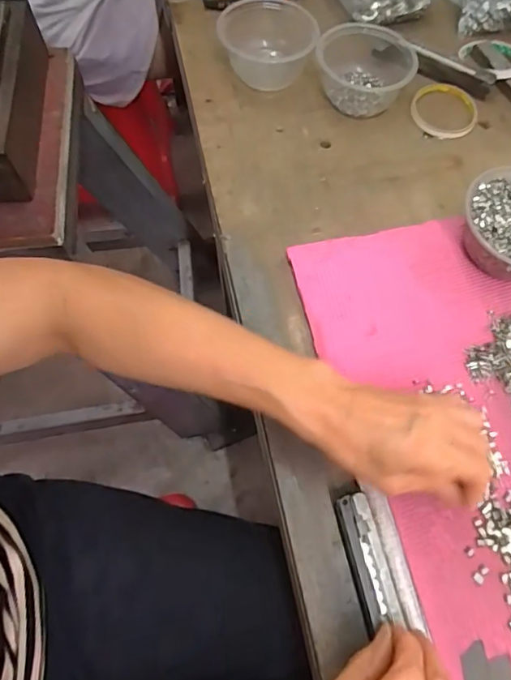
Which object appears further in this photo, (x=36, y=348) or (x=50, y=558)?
(x=50, y=558)

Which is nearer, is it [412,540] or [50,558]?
[412,540]

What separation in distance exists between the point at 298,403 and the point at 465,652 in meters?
0.21

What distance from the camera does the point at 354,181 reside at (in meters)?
0.53

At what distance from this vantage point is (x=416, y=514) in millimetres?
405

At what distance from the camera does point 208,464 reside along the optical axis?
113.4 centimetres

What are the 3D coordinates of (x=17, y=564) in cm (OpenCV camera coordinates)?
(-19.0, 17.7, 48.7)

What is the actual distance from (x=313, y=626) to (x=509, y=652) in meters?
0.14

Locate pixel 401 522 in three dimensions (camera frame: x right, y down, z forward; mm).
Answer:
(114, 134, 404)

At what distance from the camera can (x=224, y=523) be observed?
575 millimetres

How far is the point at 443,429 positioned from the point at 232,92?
463 mm

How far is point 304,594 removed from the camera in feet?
1.32

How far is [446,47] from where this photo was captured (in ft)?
2.03

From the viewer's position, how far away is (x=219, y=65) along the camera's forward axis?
1.957ft

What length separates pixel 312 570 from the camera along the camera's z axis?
1.326 feet

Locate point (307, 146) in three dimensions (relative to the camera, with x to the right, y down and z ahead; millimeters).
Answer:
(59, -223, 546)

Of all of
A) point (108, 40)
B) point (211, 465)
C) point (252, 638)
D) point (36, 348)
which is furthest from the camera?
point (211, 465)

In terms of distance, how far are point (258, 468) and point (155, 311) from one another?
2.668 ft

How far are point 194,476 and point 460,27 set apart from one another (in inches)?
37.78

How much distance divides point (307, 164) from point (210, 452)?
0.74 meters

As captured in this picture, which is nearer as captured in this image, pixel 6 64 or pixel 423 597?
pixel 423 597

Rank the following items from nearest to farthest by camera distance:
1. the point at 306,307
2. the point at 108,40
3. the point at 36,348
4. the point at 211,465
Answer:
the point at 36,348 → the point at 306,307 → the point at 108,40 → the point at 211,465

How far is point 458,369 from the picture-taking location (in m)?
0.44
